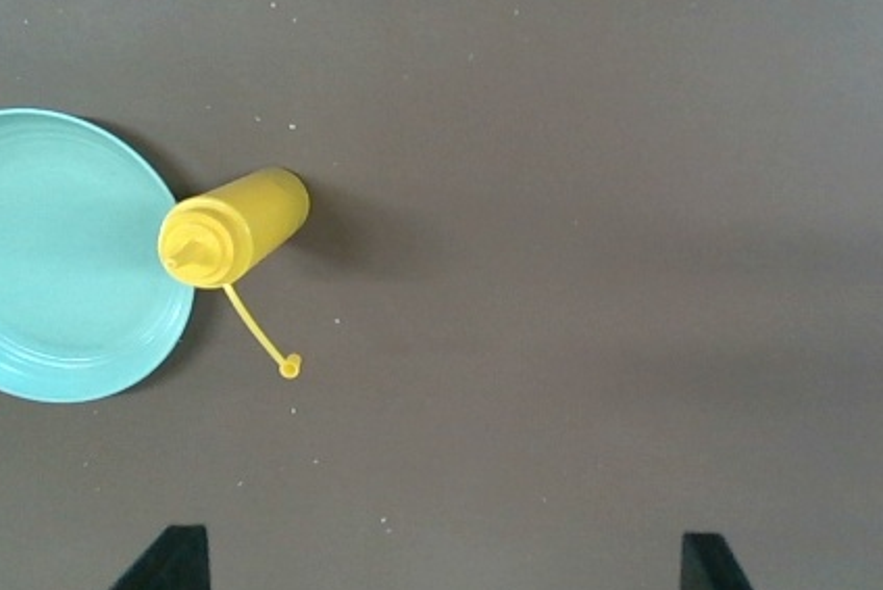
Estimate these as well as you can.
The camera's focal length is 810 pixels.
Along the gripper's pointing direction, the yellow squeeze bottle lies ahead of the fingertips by 23.9 centimeters.
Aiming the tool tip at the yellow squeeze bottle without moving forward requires 12.5 centimeters to the left and 4.5 centimeters up.
